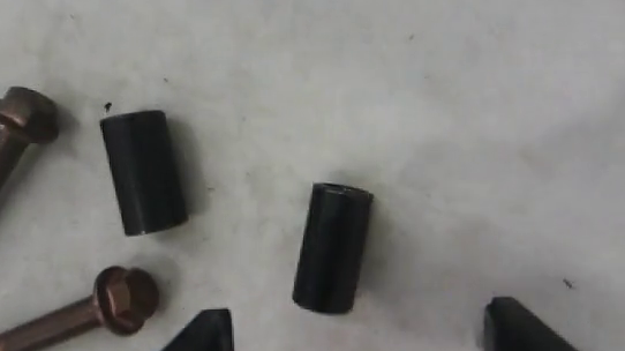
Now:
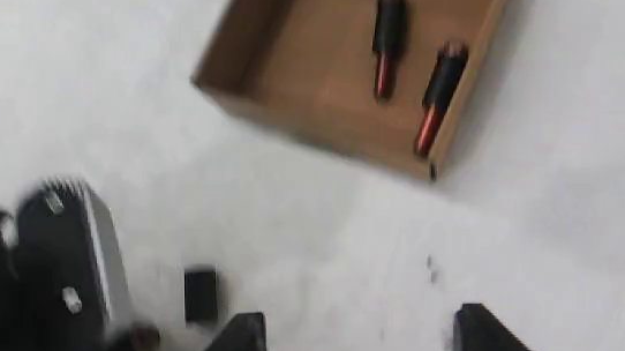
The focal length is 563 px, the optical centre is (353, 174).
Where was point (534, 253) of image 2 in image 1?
out of view
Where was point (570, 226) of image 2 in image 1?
out of view
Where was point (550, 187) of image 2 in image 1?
out of view
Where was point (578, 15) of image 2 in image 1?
out of view
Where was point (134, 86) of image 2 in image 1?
out of view
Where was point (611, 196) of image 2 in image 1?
out of view
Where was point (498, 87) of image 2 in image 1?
out of view
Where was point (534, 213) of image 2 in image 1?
out of view
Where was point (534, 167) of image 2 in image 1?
out of view
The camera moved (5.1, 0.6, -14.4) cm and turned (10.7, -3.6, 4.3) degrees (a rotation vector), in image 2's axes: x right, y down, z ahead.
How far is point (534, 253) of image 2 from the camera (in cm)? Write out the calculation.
In image 1: out of view, so can't triangulate
Depth by eye ≈ 28.3 cm
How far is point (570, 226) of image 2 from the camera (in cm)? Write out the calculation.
In image 1: out of view, so can't triangulate
Depth by eye ≈ 28.2 cm
